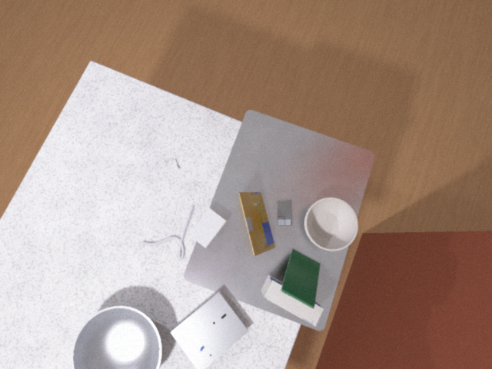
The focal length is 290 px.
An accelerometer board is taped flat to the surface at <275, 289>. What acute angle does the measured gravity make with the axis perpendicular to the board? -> about 0 degrees
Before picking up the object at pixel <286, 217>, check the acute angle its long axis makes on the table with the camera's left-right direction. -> about 90 degrees
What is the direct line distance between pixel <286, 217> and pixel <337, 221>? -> about 0.11m
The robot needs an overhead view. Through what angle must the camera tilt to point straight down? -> about 10 degrees
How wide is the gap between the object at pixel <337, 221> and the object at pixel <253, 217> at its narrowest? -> about 0.07m
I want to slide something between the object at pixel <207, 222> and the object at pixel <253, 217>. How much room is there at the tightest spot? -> about 0.04m
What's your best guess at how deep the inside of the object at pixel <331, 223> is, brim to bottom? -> about 0.04m
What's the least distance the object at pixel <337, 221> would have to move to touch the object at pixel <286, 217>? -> about 0.03m
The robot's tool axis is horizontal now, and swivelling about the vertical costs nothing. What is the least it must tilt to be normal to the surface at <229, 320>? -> about 89 degrees
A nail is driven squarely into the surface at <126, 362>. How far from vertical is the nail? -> about 6 degrees
